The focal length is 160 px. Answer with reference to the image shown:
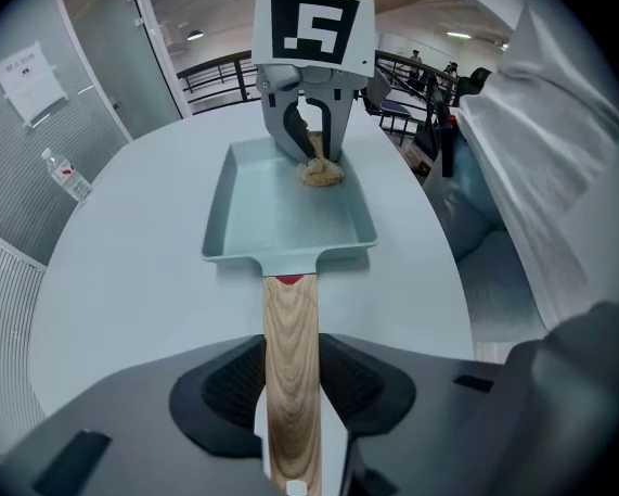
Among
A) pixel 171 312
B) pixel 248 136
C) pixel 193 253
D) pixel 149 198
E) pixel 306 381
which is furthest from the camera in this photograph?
pixel 248 136

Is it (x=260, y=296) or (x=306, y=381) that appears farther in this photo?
(x=260, y=296)

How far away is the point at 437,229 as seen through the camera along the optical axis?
186mm

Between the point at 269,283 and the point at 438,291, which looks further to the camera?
the point at 438,291

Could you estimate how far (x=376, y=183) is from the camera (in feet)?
0.704

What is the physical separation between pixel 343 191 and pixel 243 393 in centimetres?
21.4

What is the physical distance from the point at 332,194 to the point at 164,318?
0.230 meters

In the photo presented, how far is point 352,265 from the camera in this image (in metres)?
0.155

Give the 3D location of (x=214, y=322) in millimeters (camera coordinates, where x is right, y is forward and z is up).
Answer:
(-81, 117, -64)

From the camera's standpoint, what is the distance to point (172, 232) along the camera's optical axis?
0.160 metres

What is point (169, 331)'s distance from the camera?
107mm

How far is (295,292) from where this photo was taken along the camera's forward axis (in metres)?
0.106

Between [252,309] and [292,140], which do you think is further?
[292,140]

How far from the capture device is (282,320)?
0.100 meters

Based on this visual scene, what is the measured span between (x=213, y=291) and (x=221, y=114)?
0.443m

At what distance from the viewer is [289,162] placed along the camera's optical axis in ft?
0.740

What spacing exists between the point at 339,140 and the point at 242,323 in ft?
0.727

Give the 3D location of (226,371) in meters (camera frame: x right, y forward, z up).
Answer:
(-0.035, 0.054, -0.054)

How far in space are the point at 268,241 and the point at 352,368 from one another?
0.133 m

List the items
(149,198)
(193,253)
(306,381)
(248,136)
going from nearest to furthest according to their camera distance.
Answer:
1. (306,381)
2. (193,253)
3. (149,198)
4. (248,136)

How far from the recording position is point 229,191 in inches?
7.33

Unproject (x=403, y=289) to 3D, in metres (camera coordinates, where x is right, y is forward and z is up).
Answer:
(0.091, 0.144, -0.038)

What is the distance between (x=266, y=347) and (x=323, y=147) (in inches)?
8.67
